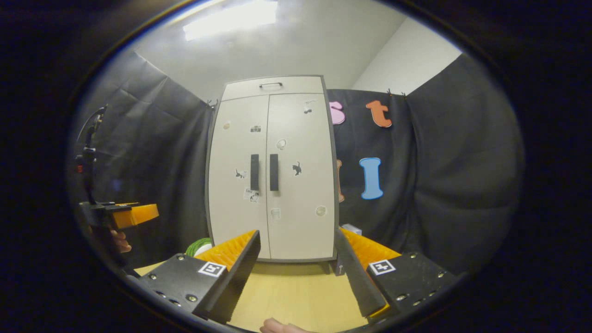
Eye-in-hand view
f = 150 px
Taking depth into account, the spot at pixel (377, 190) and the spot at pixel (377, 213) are 19.4 cm apart.
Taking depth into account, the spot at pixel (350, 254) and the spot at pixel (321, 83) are 80.9 cm apart.
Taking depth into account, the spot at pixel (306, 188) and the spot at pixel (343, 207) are 54.8 cm apart.
